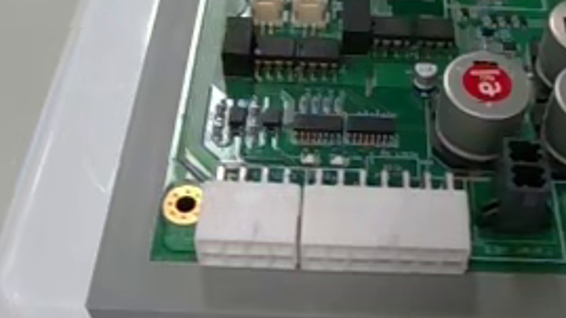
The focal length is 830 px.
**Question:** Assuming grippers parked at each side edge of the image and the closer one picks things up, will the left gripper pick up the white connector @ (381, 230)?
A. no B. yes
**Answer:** A

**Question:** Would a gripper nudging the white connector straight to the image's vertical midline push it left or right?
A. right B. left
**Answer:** B

